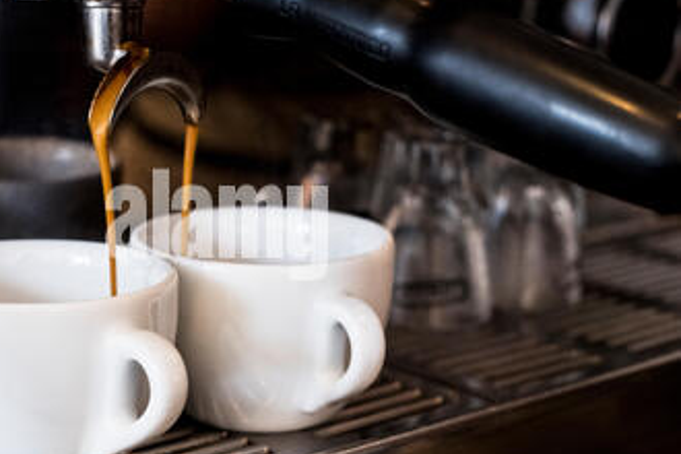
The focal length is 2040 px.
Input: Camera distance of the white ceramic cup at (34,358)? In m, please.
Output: 0.568 meters.
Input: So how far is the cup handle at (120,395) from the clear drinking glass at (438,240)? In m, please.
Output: 0.242 meters.
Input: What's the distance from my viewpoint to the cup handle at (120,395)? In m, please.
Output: 0.581 meters.
